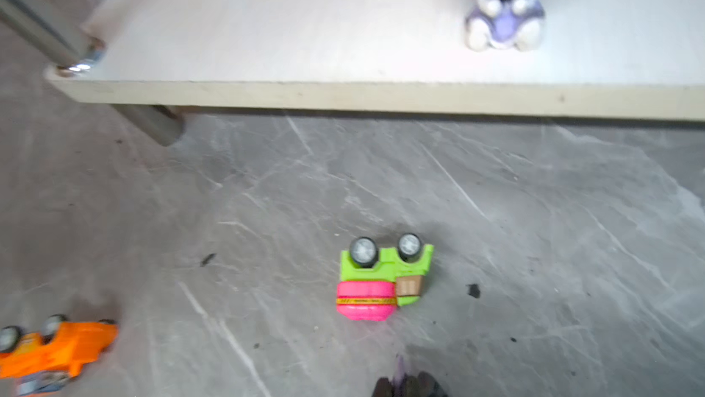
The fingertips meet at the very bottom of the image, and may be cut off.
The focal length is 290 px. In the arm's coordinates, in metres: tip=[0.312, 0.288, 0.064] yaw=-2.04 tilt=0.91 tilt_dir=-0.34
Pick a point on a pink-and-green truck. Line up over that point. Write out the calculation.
Pink-and-green truck: pixel (381, 277)
Spot straight below the gripper: (410, 383)
Error right in the image ≈ -0.011 m
Error up in the image ≈ 0.045 m
Image right, in the arm's axes = (cos(yaw), sin(yaw)) = (cos(-2.04), sin(-2.04)) = (-0.452, -0.892)
Image up, in the arm's axes = (-sin(yaw), cos(yaw)) = (0.892, -0.452)
Move = error right × image right + error up × image up = -0.011 × (-0.452, -0.892) + 0.045 × (0.892, -0.452) = (0.045, -0.011) m
Target = tip + move = (0.312, 0.288) + (0.045, -0.011) = (0.357, 0.277) m
Distance to move = √(0.045² + (-0.011)²) = 0.046 m
Lined up before moving (within 0.02 m)? 0.046 ≥ 0.02, so no
